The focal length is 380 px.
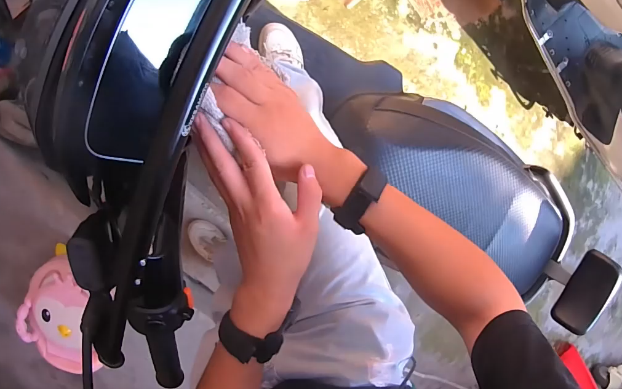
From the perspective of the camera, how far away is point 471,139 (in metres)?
0.714

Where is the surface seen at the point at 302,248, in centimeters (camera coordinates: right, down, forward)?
(-0.8, 4.7, 32.5)

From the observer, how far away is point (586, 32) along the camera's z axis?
1255mm

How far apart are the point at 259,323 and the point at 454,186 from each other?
0.519 m

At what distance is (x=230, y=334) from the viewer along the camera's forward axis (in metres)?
0.328

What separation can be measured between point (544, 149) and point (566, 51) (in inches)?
22.84

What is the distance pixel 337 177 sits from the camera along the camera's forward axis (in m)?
0.347

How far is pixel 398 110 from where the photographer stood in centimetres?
71.2

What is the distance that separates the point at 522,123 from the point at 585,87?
1.230 ft

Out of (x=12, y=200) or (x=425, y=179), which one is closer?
(x=425, y=179)

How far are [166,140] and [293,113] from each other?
0.150m

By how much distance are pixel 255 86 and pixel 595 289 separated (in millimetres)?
975

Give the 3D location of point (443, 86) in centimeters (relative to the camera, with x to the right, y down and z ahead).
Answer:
(54.1, -44.2, 144.1)

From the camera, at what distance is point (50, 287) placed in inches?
32.80

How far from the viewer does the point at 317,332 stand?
49.4 cm

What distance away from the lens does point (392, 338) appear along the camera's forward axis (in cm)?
46.9

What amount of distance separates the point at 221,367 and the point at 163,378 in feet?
0.421

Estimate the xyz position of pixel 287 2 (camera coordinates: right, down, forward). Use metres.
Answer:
(-0.092, -0.673, 1.208)

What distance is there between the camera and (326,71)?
970 millimetres
